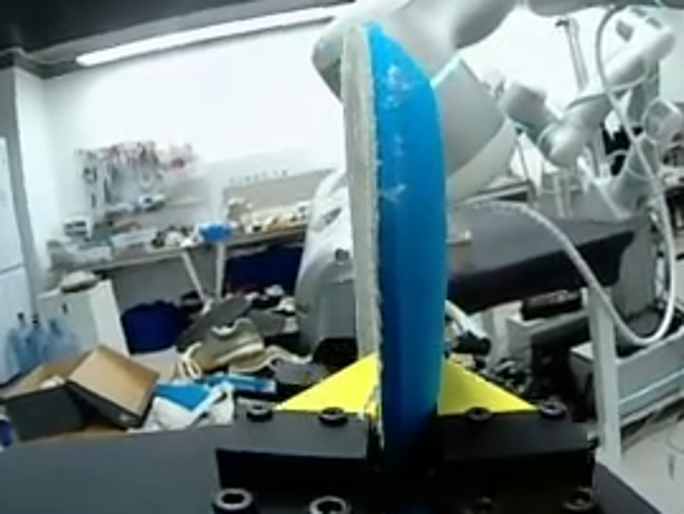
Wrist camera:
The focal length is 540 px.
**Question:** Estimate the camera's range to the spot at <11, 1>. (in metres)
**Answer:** About 3.917 m

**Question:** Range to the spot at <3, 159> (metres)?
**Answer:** About 3.878 m

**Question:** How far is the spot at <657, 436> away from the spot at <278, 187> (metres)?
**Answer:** About 3.799 m

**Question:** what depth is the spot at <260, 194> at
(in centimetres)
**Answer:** About 472.2 cm

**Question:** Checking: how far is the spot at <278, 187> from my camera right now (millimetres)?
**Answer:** About 4715 mm

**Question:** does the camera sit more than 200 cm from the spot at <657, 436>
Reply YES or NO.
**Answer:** NO

